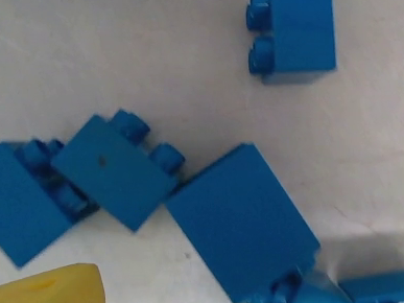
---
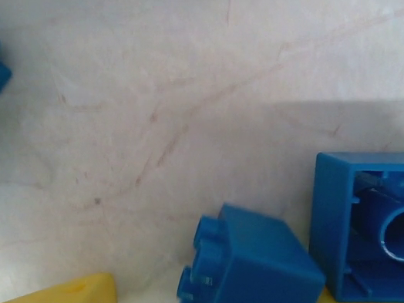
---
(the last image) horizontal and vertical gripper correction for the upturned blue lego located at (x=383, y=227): Right: 4 centimetres and up: 3 centimetres.
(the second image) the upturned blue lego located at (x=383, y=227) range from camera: 6 centimetres.
